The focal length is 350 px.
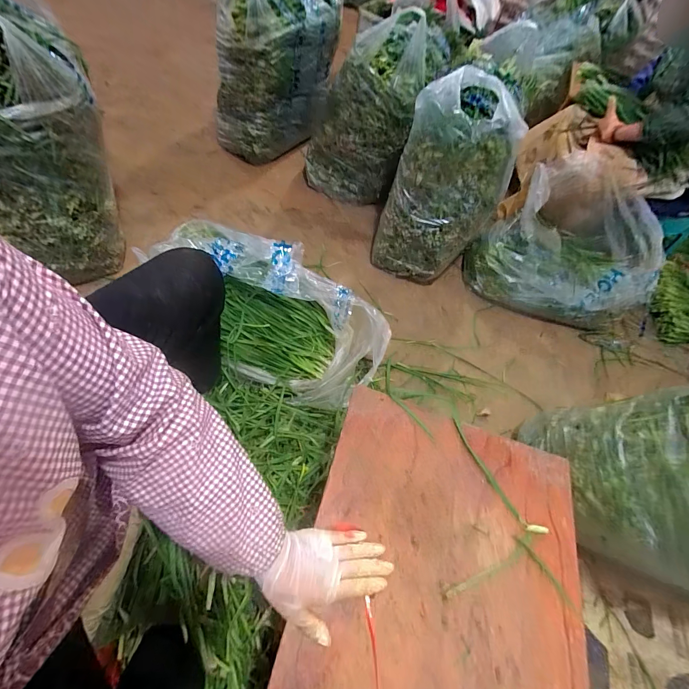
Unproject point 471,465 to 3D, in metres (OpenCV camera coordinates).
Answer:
(0.199, 0.194, 0.591)

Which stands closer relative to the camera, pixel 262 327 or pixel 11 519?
pixel 11 519

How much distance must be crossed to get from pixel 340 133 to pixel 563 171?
81.9 centimetres

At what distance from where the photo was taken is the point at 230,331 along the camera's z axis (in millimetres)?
875

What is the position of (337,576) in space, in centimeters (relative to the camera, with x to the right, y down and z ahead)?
(-1.2, 29.0, 45.1)

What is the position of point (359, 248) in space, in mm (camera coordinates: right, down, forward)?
(50, -389, 1418)

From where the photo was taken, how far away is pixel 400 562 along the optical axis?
492 millimetres

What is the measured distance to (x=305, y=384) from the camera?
860 mm

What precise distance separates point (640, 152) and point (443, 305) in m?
0.80

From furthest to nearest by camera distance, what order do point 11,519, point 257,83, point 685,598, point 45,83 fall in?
point 257,83 > point 685,598 > point 45,83 > point 11,519

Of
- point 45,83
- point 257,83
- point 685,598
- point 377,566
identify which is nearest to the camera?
point 377,566

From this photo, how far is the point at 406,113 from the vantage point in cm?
123.0

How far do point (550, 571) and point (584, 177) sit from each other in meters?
1.28

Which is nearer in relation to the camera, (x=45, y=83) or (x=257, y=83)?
(x=45, y=83)

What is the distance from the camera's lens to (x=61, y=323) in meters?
0.23

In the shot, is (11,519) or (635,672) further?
(635,672)

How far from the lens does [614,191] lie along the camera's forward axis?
4.296 feet

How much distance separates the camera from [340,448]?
572 mm

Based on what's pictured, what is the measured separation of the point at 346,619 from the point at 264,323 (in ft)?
2.12

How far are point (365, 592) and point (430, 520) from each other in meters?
0.14

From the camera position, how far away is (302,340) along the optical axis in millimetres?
911

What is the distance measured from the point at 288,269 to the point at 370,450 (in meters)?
0.54

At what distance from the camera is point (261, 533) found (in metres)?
0.39
